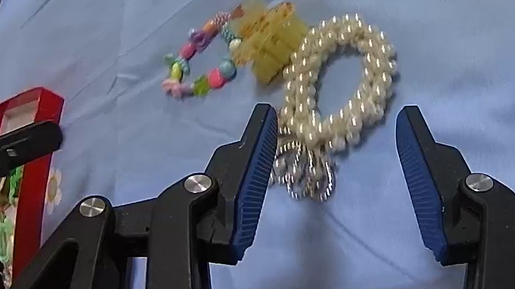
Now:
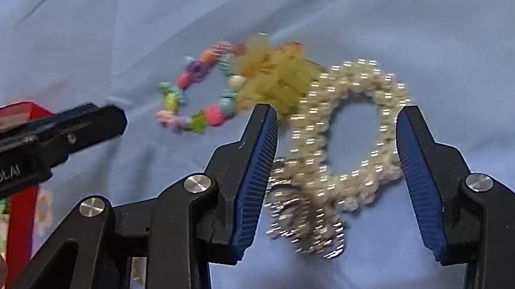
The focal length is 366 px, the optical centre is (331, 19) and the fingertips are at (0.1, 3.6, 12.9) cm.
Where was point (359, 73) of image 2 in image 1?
[344, 27]
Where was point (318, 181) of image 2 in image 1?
[308, 125]
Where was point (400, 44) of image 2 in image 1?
[382, 0]
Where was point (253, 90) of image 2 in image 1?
[249, 46]
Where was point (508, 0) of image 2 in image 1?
out of view
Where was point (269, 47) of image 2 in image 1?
[264, 9]
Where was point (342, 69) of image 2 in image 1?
[329, 24]
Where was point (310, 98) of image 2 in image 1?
[301, 51]
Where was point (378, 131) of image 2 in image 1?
[361, 75]
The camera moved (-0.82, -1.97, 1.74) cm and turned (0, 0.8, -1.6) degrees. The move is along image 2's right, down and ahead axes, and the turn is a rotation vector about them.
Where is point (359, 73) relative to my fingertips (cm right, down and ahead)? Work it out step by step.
Same point in image 1: (344, 27)
Lens distortion: small
Corrected for the turn = (344, 27) rotated by (0, -0.8, 1.6) degrees = (339, 27)
Parallax in y = 27 - 73 = -46 px
Pixels from centre = 27 - 19 = 8 px
Depth = (focal length × move down - pixels from centre × move ahead) / parallax = (366 × (-1.97) - 8 × 1.74) / (-46) = (-721.02 - 13.92) / (-46) = -734.94 / (-46) = 16.0 cm
Right of the camera = (x - centre x) × depth / focal length = (359 - 331) × 16.0 / 366 = 1.2 cm
Down from the camera = (y - centre y) × depth / focal length = (73 - 19) × 16.0 / 366 = 2.4 cm
Offset = (right, down, depth) - fingertips = (1.2, 2.4, 16.0) - (0.1, 3.6, 12.9) = (1.1, -1.2, 3.1) cm
Between the fingers? no
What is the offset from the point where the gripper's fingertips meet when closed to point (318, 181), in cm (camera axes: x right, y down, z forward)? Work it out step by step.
Same point in image 1: (308, 125)
Lens distortion: too large to triangulate
Depth by eye ≈ 13.8 cm
Right of the camera ≈ -0.5 cm
Down from the camera ≈ 6.6 cm
Offset = (right, down, depth) - fingertips = (-0.5, 6.6, 13.8) - (0.1, 3.6, 12.9) = (-0.6, 3.0, 0.9) cm
Between the fingers? no
